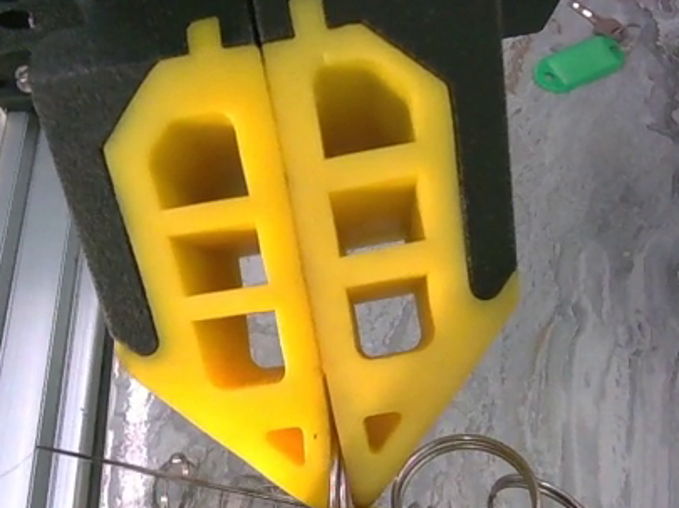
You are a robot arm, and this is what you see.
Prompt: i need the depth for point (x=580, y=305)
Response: about 28.0 cm

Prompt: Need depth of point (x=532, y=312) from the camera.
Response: about 28.0 cm

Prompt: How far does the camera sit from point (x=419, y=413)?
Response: about 8.4 cm

